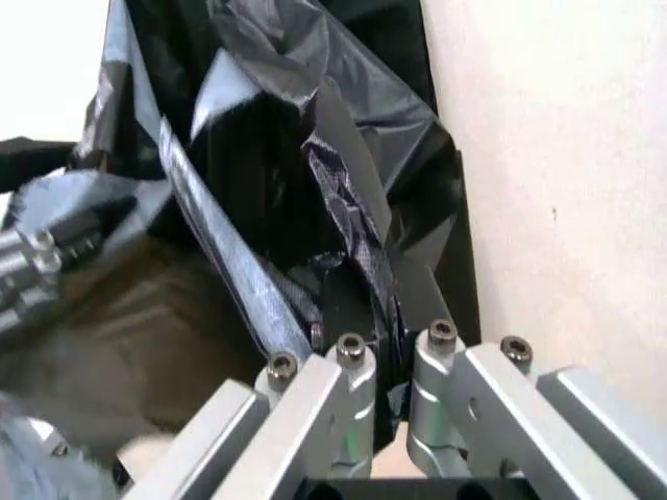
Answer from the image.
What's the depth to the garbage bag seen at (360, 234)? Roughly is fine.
12 centimetres or so.
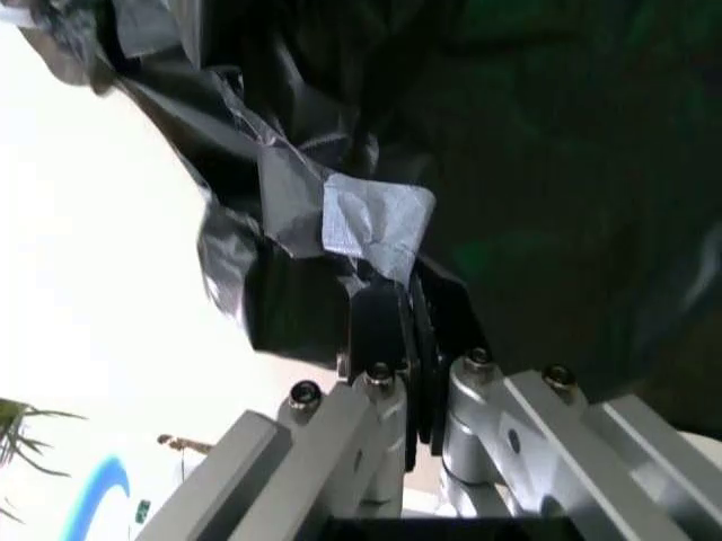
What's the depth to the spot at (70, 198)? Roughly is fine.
32 centimetres or so.
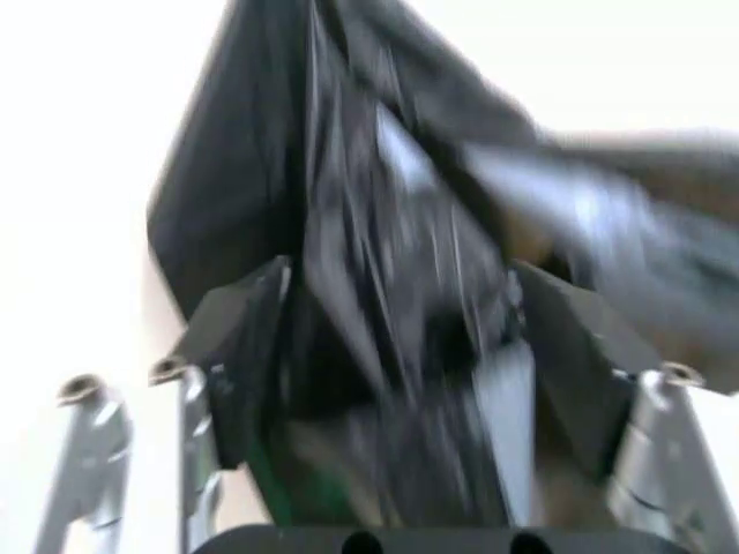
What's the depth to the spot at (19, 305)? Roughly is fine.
25 centimetres or so.
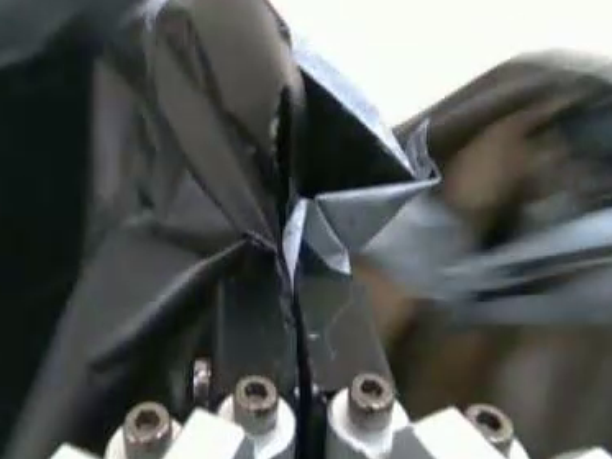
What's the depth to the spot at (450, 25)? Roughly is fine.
68 centimetres or so.
